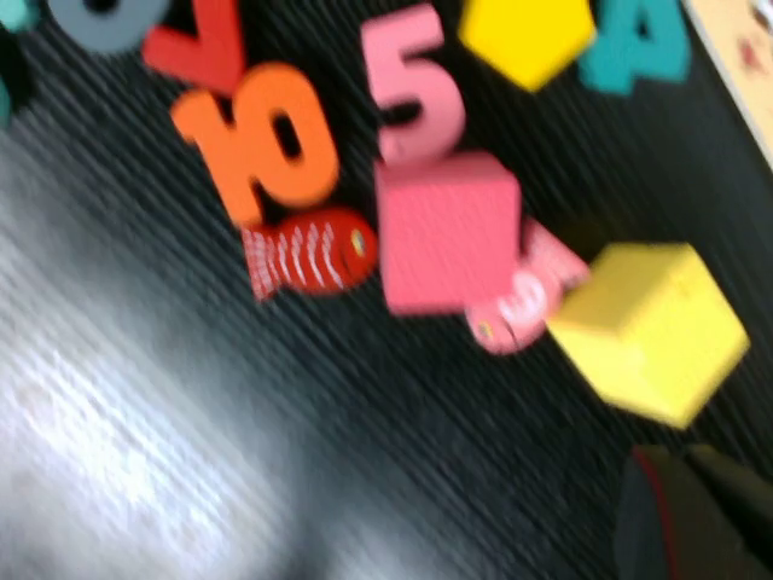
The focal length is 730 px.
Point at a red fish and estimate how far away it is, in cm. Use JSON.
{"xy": [312, 254], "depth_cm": 21.4}
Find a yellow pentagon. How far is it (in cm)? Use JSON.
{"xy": [528, 36], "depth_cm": 19.8}
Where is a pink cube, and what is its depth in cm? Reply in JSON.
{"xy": [449, 233], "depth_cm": 20.2}
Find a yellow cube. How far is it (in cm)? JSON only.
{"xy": [652, 332], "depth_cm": 20.1}
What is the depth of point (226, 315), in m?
0.224
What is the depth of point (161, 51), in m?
0.194
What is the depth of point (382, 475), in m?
0.250
